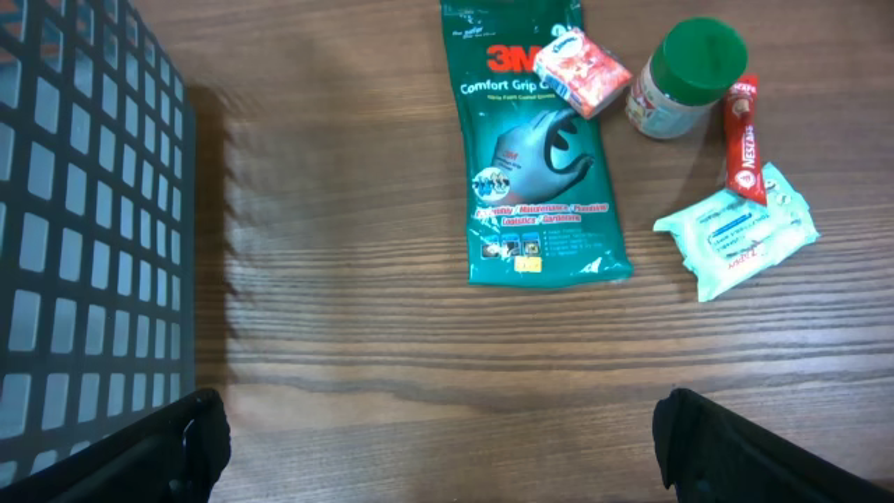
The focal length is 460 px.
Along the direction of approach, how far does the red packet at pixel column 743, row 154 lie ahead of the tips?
Approximately 310 mm.

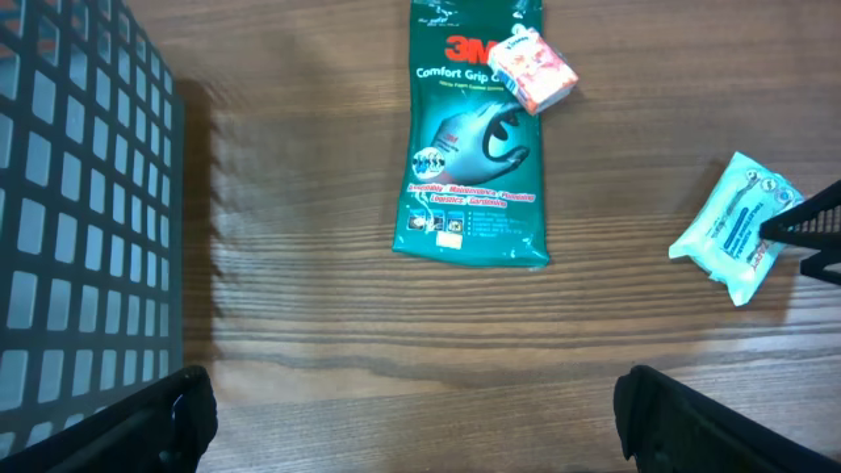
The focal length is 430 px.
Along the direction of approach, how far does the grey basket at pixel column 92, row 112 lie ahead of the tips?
Approximately 200 mm.

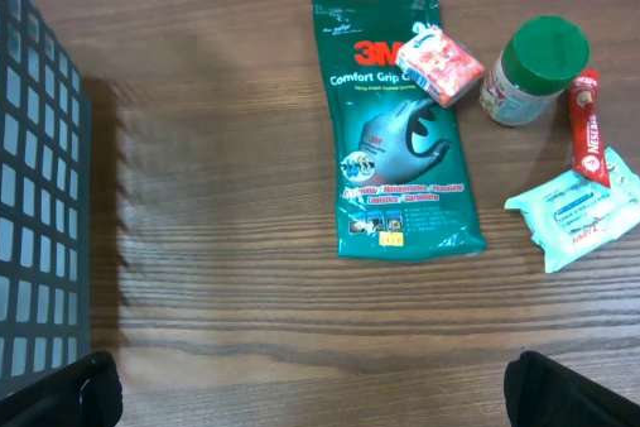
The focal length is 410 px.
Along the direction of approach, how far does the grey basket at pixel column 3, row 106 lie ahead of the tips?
Approximately 201 mm.

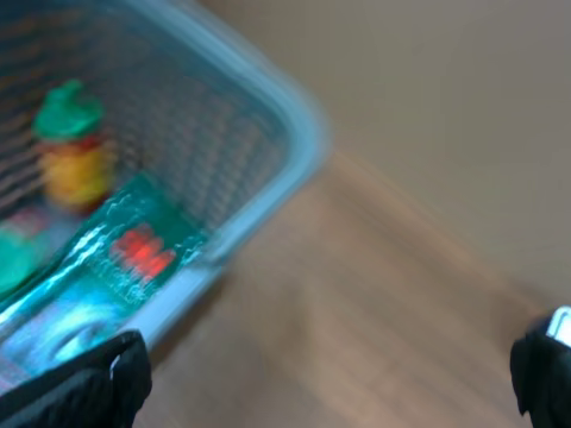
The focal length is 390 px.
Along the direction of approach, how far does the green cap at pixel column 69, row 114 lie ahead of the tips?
Approximately 282 mm.

